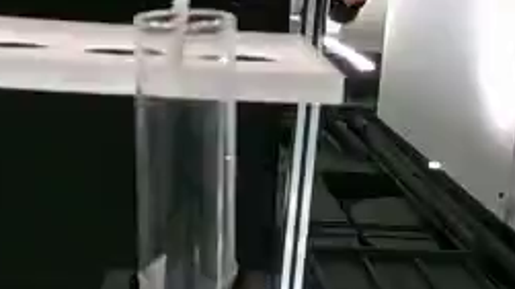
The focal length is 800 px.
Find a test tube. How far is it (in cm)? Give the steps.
Position in the image: (183, 46)
Edge pixels: (140, 273), (235, 274)
Span in the image = sqrt((235 - 140)^2 + (274 - 273)^2) = 95 px
Physical span ≈ 1.7 cm
Distance = focal length * physical span / span in the image = 800 * 1.7 / 95 = 14.3 cm
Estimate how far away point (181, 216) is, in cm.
13.9
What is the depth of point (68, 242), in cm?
143.2
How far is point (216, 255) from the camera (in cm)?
14.1
